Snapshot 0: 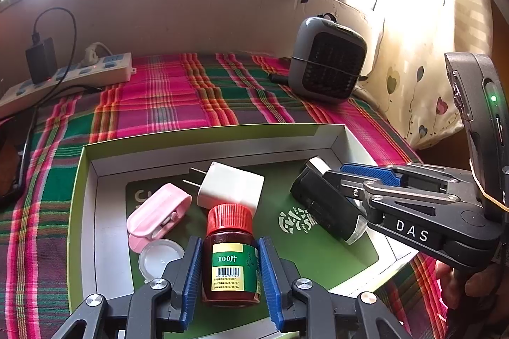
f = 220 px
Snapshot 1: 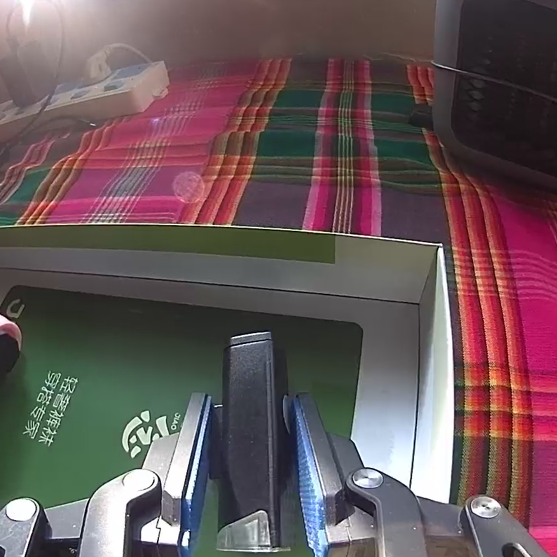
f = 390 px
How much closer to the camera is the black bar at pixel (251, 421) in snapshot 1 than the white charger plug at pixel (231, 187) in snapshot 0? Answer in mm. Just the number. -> 37
